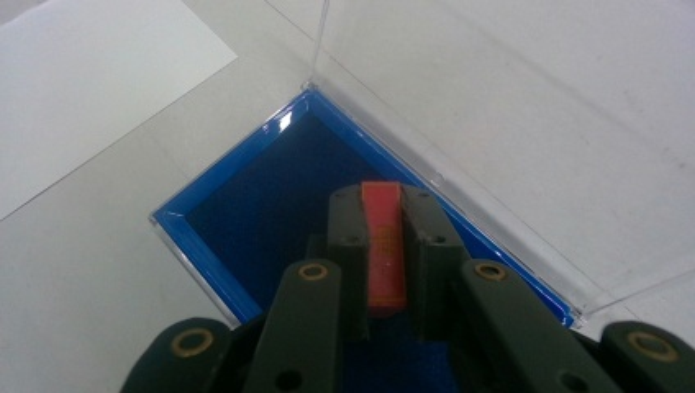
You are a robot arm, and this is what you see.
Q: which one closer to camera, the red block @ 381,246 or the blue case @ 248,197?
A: The red block
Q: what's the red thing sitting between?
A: the two gripper jaws
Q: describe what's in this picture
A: A dark gripper holds a red block over an open blue-lined box with clear plastic sides, on a pale surface with a white sheet at the left.
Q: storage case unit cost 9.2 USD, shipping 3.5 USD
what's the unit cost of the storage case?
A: The storage case costs 9.2 USD per unit.
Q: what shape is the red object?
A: rectangular block
